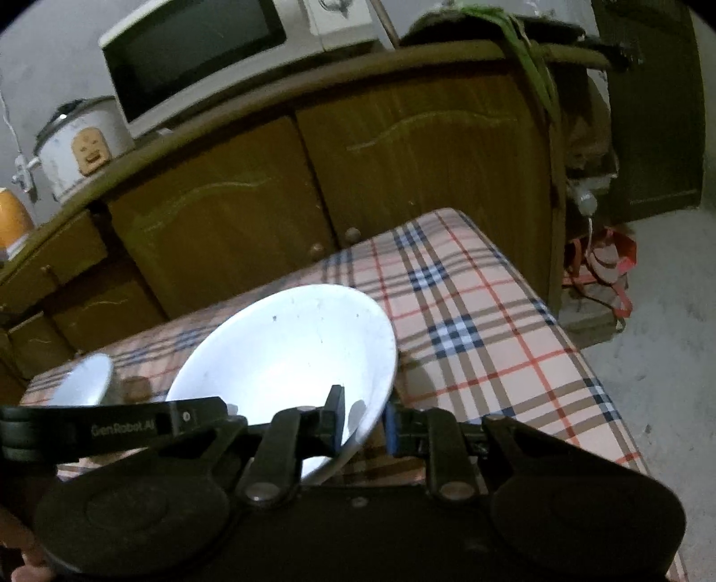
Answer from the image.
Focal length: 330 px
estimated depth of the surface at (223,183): 0.454 m
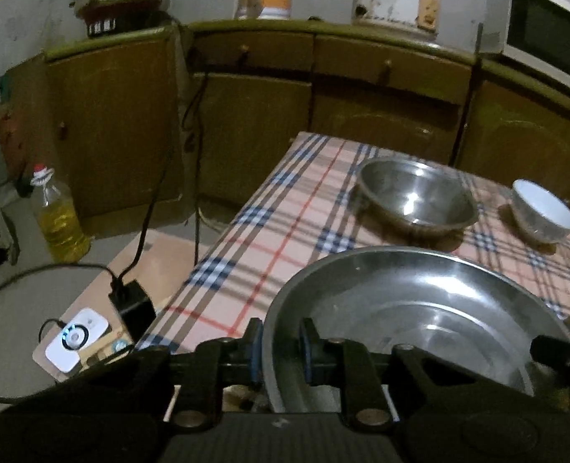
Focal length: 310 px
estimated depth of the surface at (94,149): 0.832 m
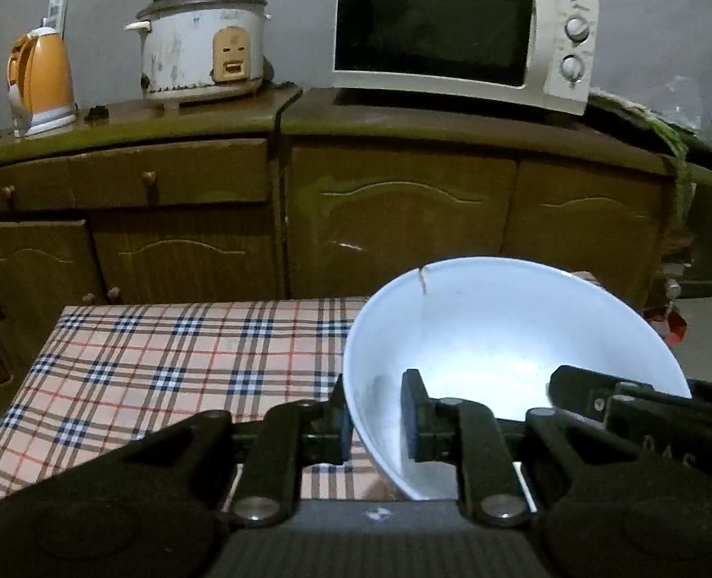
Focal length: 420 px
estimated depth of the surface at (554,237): 0.709 m
